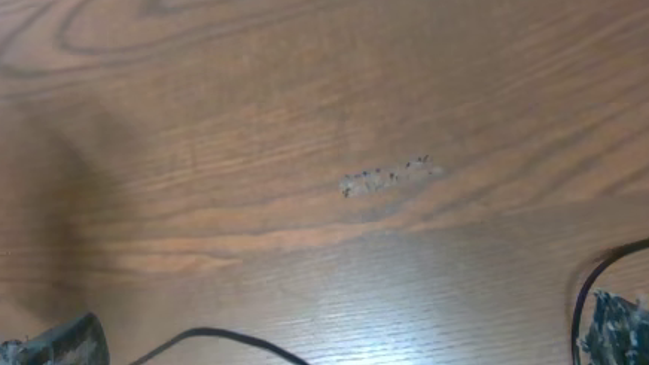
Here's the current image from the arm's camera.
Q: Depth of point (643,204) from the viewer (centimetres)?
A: It's about 32.9 centimetres away.
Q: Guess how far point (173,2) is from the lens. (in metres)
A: Roughly 0.441 metres from the viewpoint.
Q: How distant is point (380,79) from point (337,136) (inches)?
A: ~2.2 inches
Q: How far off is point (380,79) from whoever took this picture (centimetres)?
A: It's roughly 38.4 centimetres from the lens.
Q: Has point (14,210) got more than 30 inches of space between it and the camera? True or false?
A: False
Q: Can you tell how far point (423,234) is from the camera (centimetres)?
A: 37.4 centimetres or so.
